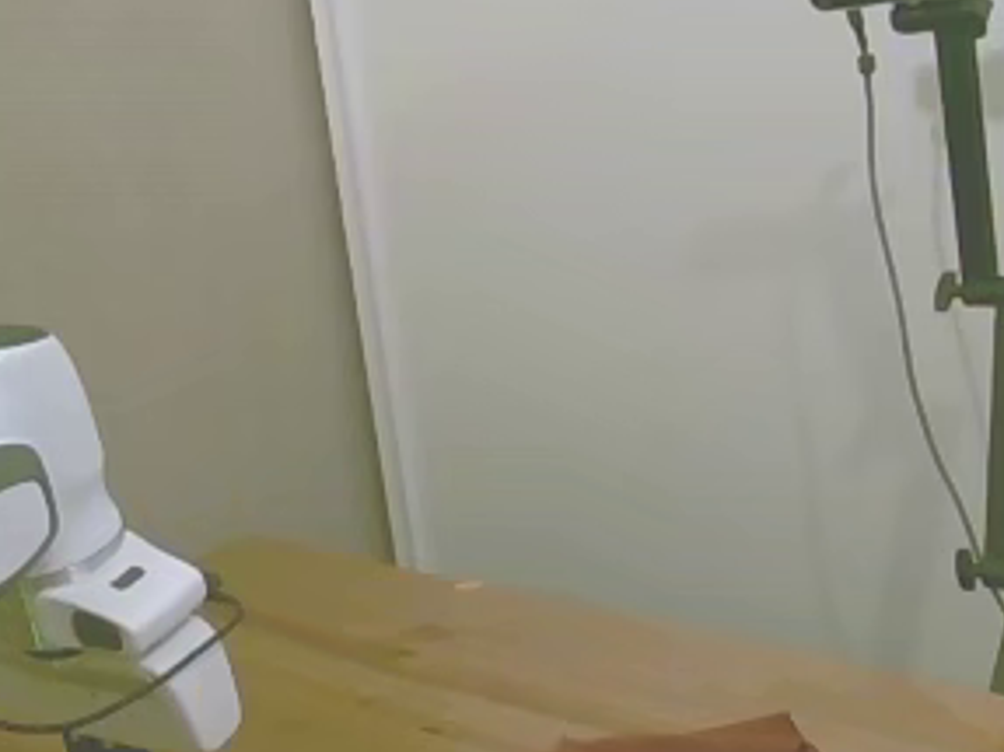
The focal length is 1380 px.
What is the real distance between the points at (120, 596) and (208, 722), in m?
0.087
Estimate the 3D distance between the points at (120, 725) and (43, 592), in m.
0.101
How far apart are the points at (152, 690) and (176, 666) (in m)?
0.034
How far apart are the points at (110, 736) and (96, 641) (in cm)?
9.8
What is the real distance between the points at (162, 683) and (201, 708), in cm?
2.7
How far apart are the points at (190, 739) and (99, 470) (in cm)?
16.0
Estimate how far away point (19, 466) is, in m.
0.700
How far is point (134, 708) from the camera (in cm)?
79.0
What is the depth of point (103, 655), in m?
0.767
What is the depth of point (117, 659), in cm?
76.3
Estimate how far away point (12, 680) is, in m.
0.838
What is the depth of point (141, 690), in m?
0.782
